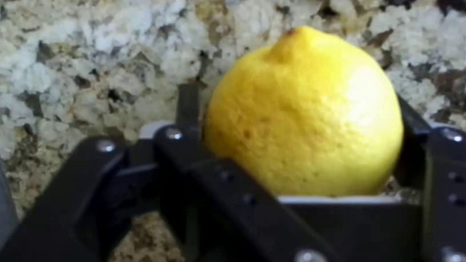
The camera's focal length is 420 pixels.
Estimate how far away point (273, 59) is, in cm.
13.0
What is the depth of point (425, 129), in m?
0.129
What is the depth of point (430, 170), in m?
0.099
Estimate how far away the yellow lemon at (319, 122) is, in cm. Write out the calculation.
Physical span ≈ 5.8 cm
Edge pixels: (234, 63), (392, 173)
Span in the image = √((392 − 234)² + (173 − 63)²) = 193 px
Distance = focal length × physical span / span in the image = 420 × 5.8 / 193 = 12.6 cm
